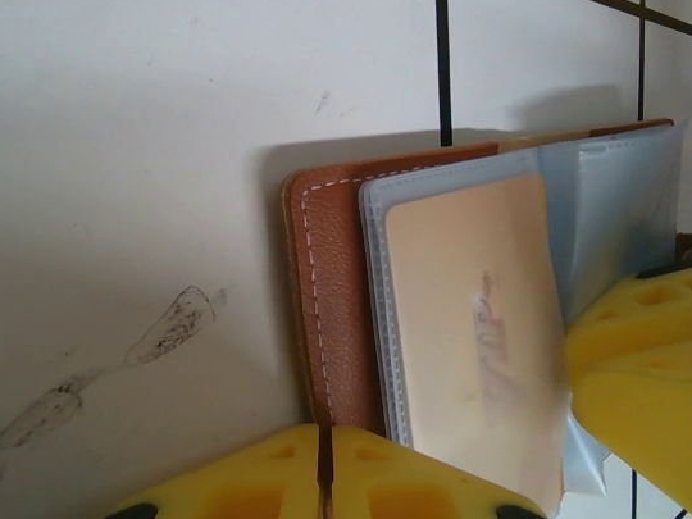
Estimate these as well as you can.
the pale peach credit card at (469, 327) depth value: 4 in
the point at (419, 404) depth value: 4 in
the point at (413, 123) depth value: 4 in
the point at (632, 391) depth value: 4 in
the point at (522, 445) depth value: 5 in
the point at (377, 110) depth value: 4 in
